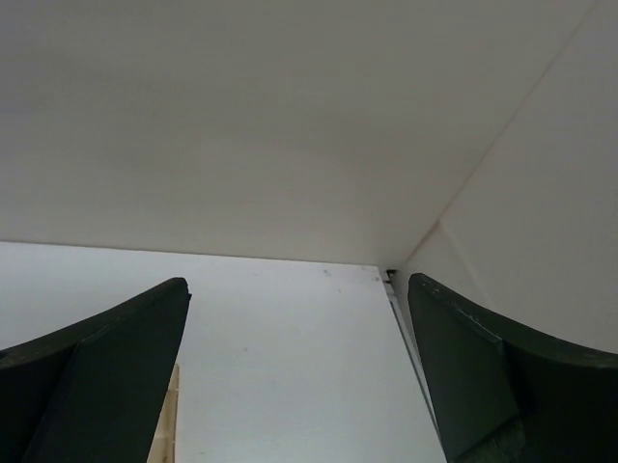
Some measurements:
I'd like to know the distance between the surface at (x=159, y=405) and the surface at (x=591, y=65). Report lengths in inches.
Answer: 21.6 in
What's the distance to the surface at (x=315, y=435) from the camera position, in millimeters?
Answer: 482 mm
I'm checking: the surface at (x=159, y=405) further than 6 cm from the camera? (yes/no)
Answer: Yes
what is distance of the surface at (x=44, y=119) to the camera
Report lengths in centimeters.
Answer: 42.3 cm
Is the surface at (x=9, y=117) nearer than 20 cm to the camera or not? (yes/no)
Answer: No
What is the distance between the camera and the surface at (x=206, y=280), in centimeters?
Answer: 59.5 cm
